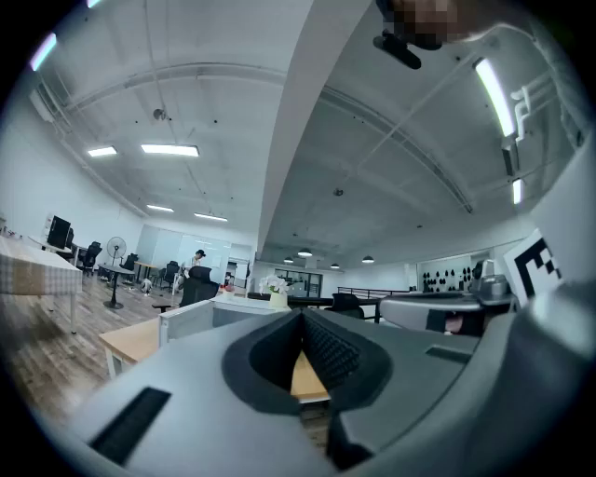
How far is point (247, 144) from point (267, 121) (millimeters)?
592 millimeters

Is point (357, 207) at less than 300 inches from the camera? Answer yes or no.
yes

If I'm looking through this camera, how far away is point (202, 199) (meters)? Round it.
3.56 meters

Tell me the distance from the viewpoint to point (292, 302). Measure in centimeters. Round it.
128 centimeters

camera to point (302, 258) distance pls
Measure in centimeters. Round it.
514 centimeters

